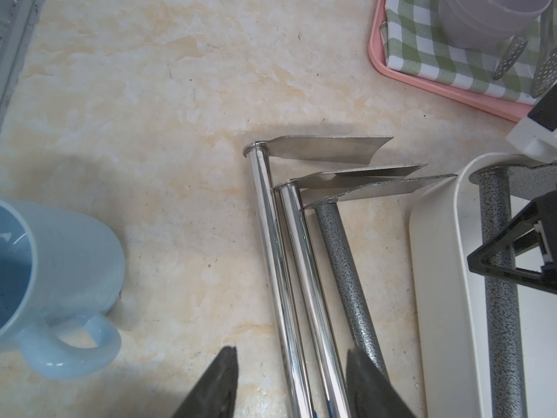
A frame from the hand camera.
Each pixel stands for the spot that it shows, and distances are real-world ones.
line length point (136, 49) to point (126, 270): 9 in
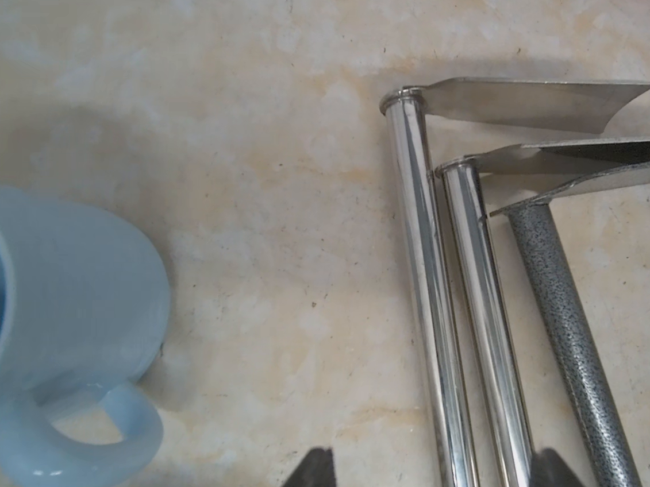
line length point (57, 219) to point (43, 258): 1 in
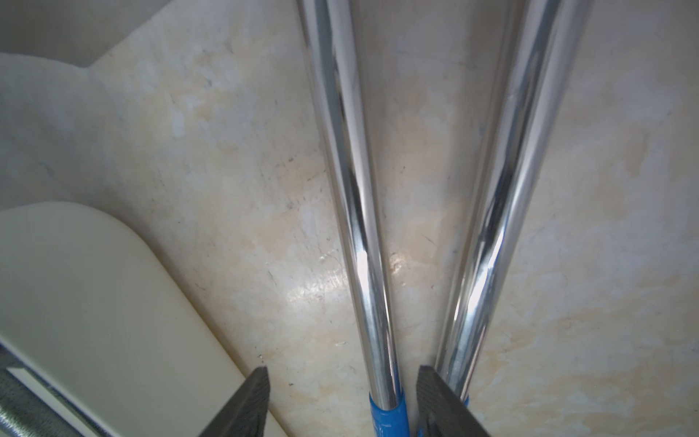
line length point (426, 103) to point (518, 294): 4 in
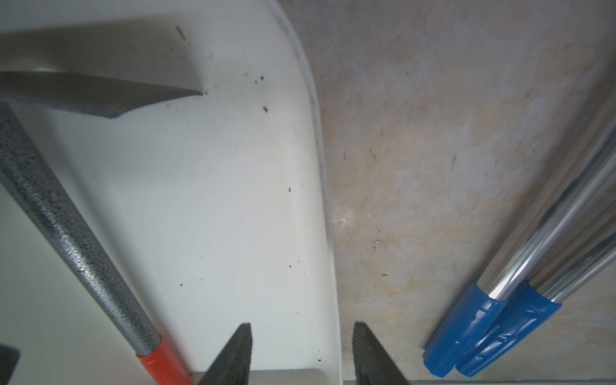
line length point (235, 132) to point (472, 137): 6 in
